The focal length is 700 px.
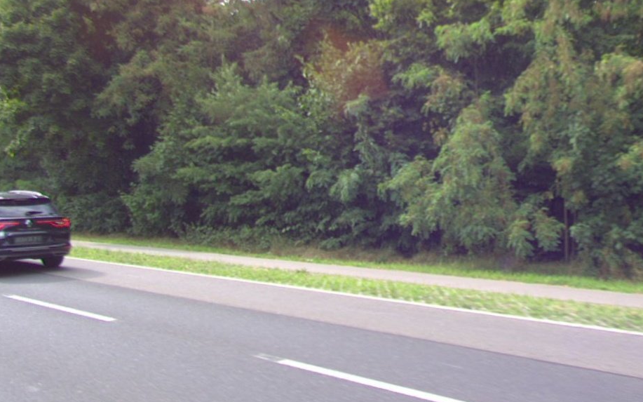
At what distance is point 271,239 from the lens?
68.3ft

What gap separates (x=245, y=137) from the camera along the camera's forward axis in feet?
77.6

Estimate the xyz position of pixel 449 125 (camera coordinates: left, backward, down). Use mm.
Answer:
(-3474, -18517, -1984)

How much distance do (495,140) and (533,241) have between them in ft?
7.00

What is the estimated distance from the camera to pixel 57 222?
11938mm

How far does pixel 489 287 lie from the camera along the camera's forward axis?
1129cm

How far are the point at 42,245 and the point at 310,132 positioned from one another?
860 cm

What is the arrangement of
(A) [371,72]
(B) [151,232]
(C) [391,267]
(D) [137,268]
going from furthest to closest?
(B) [151,232], (A) [371,72], (C) [391,267], (D) [137,268]

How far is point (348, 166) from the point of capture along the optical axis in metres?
19.0

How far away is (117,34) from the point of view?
30696 mm

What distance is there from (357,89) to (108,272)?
27.5 feet

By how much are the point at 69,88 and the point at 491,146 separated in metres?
18.0

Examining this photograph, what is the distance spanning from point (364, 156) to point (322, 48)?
13.5 ft

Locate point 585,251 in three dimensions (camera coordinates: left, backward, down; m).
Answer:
(-5.35, -13.63, 1.00)

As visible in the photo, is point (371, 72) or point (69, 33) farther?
point (69, 33)

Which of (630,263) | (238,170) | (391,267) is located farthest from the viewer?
(238,170)

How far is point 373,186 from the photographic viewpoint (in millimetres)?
17993

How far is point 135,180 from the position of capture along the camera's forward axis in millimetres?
29833

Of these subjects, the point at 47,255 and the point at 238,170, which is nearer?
the point at 47,255

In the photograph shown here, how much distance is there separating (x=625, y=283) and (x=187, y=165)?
14623 millimetres

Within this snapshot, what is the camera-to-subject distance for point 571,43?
532 inches

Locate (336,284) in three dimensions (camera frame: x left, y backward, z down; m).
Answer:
(-0.27, -11.25, 1.29)

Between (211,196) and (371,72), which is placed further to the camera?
(211,196)
